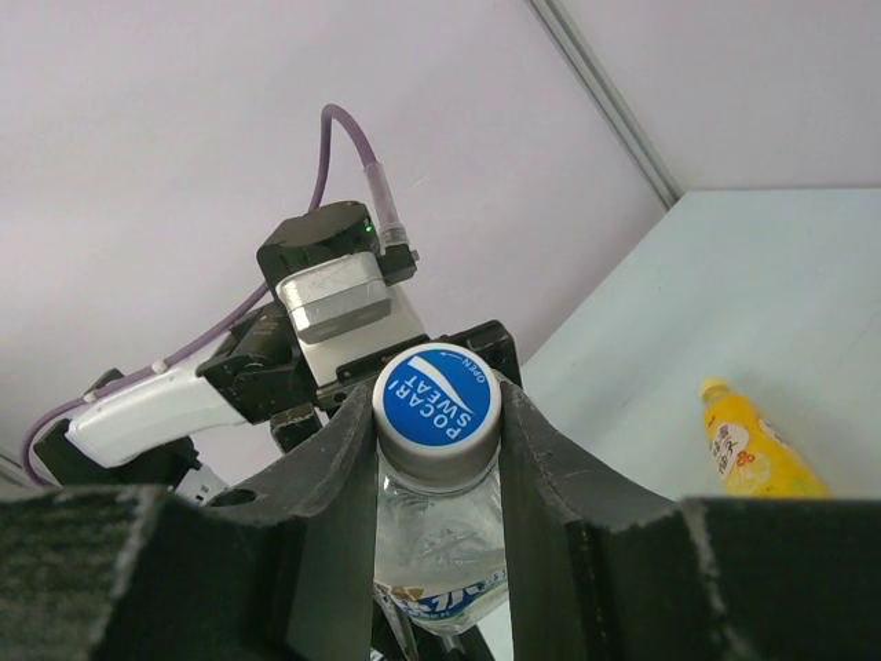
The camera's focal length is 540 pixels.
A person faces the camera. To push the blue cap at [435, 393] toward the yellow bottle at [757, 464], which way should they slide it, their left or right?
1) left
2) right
1)

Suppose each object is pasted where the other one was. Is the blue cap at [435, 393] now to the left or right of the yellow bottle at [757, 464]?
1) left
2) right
2)

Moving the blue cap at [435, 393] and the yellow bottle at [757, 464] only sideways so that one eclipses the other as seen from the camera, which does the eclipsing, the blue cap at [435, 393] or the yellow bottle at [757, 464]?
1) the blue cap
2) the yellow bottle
1)

